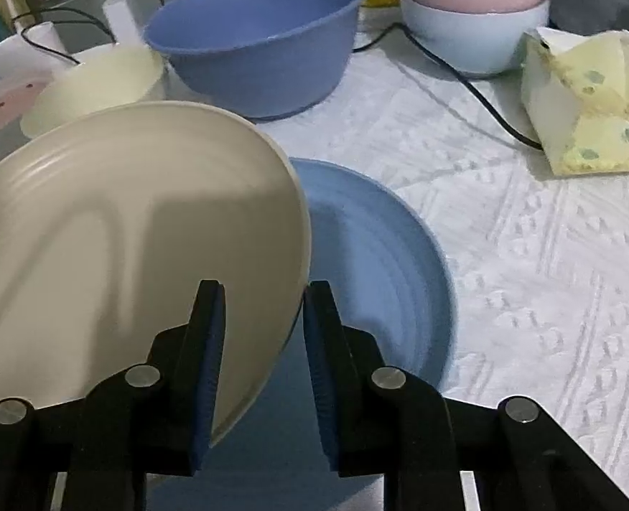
(1) I want to know how far the point at [213, 25] is from the camera. (in m) Roughly is fine.
Solution: 0.32 meters.
(2) Tell me the distance from the camera to the point at [61, 199]. (in m) Roughly is fine.
Solution: 0.20 meters.
(3) The point at [292, 212] vs the point at [608, 289], which is nearer the lens?
Solution: The point at [292, 212].
(4) I need to know: is the point at [523, 476] over 0.09 meters from the camera? Return a boolean.
Solution: False
(5) Checking: how far is the point at [61, 199] from the point at [292, 212], in m? Roughly is fine.
Solution: 0.13 meters.
